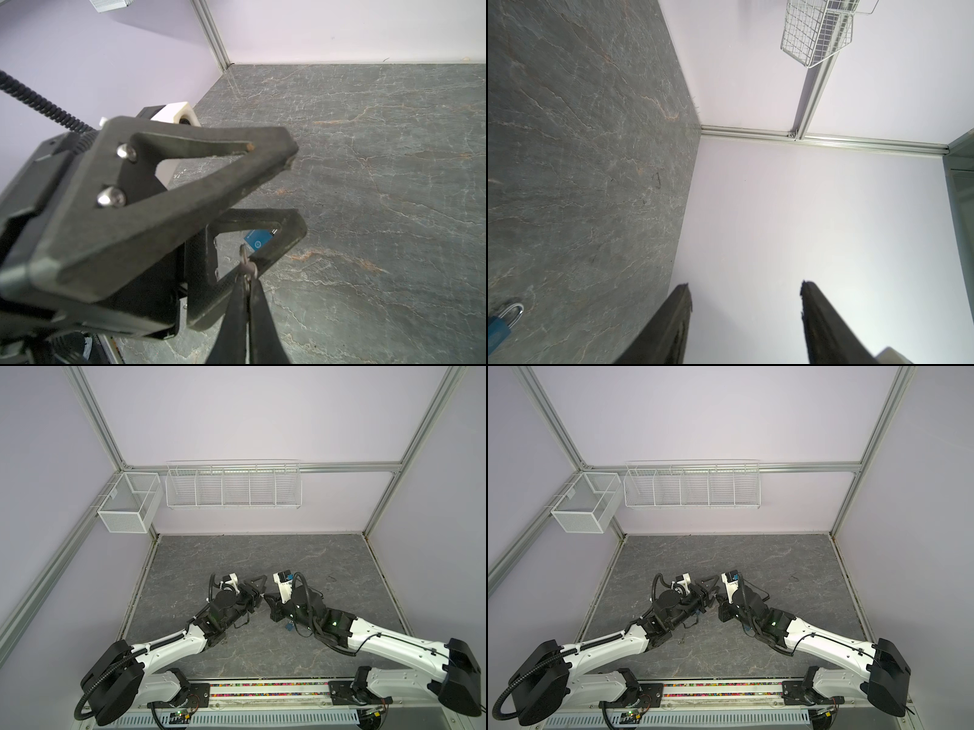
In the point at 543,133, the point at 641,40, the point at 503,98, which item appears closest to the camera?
the point at 503,98

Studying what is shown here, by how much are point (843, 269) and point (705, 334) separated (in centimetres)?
47.0

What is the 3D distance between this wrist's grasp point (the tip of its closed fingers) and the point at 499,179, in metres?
0.242

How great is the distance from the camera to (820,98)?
24.70 inches

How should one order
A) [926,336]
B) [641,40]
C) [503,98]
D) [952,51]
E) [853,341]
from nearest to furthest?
1. [853,341]
2. [503,98]
3. [641,40]
4. [952,51]
5. [926,336]

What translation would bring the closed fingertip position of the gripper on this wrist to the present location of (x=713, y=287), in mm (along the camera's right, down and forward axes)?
(-57, 258, 552)

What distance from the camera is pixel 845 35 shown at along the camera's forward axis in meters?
0.418

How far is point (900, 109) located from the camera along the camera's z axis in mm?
626

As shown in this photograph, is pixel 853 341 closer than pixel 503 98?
Yes

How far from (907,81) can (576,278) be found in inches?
32.54

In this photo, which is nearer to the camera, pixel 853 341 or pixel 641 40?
pixel 853 341

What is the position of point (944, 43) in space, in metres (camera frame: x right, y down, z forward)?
(0.485, -0.296, 0.434)

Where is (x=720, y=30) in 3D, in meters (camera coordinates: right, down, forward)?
(-0.025, -0.344, 0.493)

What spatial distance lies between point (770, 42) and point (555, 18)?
1.409ft

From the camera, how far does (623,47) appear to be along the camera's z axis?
337mm

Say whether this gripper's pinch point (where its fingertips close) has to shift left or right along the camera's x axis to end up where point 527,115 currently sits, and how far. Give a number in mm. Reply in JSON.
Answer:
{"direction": "left", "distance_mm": 205}

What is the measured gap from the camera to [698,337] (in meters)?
0.605

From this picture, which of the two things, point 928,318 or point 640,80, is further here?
point 928,318

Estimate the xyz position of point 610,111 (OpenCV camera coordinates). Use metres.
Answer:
(-0.182, -0.102, 0.323)

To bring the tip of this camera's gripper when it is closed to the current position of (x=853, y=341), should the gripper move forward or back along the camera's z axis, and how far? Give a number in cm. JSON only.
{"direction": "back", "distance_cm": 3.3}

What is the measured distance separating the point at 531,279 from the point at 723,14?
1.785 feet

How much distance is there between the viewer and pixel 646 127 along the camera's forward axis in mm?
423

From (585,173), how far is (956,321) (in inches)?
39.82

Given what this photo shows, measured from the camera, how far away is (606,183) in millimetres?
327

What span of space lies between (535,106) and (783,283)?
2.235 ft

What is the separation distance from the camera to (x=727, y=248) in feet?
2.254

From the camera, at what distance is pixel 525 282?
22.8 cm
